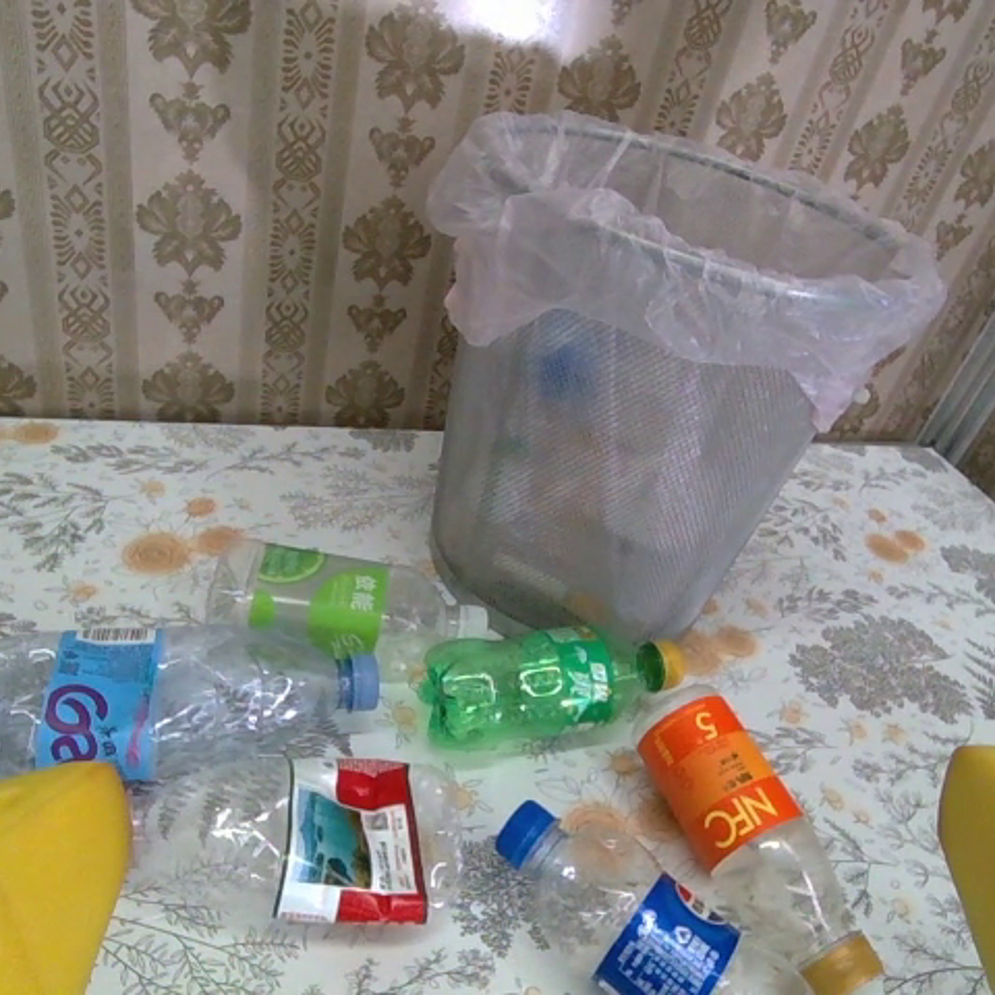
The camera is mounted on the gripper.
Which sits closer to the frame's left border: the blue-capped bottle seen at (162, 703) or the green bottle seen at (535, 685)? -> The blue-capped bottle.
Scanning the picture right to left like Arabic text, which would you reach first, the blue-capped bottle seen at (162, 703) or the green bottle seen at (535, 685)? -> The green bottle.
